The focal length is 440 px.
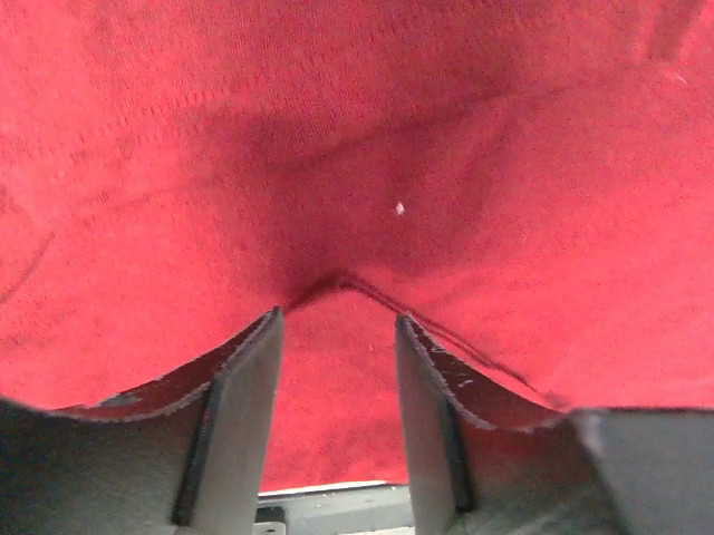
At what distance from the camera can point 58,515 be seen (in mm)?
43

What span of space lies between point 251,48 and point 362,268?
80 mm

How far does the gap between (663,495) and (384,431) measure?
21.3 cm

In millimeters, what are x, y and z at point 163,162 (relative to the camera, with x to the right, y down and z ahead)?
(-51, -29, 116)

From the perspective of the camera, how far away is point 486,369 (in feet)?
0.69

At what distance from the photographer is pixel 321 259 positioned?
0.15m

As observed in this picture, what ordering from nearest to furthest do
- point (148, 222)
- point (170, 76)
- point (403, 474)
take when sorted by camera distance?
point (170, 76)
point (148, 222)
point (403, 474)

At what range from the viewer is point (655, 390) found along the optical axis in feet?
0.85

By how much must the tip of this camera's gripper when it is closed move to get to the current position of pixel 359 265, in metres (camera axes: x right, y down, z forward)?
(0.007, -0.019, 0.006)

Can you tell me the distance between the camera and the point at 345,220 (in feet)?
0.46

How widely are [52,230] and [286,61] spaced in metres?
0.09

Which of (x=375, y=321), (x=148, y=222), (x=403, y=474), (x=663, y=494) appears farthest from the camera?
(x=403, y=474)

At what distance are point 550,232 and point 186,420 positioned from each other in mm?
138

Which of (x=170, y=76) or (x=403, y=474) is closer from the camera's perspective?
(x=170, y=76)

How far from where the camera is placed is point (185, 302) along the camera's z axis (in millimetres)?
156

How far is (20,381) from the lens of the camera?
168mm

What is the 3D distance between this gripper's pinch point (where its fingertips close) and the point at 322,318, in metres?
0.02

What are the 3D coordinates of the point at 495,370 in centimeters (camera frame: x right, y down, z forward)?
(6.9, 4.9, 21.3)

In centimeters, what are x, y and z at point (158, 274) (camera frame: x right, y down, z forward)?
(-6.6, 0.1, 14.6)

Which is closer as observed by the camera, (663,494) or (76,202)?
(663,494)

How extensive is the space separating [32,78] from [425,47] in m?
0.09

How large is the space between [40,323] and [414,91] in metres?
0.15

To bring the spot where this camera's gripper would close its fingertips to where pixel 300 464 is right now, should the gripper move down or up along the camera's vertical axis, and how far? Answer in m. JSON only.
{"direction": "down", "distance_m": 0.087}

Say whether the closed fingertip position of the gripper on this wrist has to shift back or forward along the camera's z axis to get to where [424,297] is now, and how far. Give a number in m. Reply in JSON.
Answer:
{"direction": "forward", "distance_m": 0.022}

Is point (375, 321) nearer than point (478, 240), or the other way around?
point (478, 240)

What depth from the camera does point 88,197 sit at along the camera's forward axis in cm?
11.8

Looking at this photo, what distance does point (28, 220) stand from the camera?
0.12 metres
